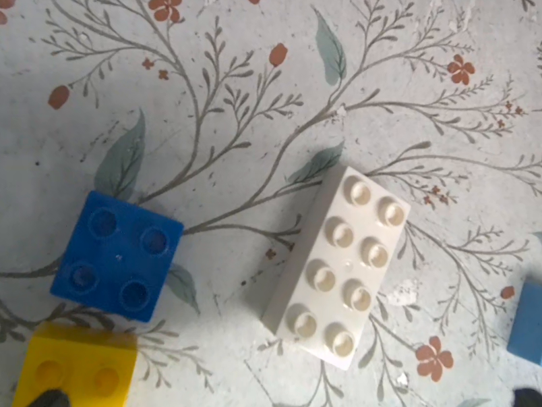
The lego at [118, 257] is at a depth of 14.3 centimetres.
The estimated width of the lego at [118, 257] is 3.1 centimetres.
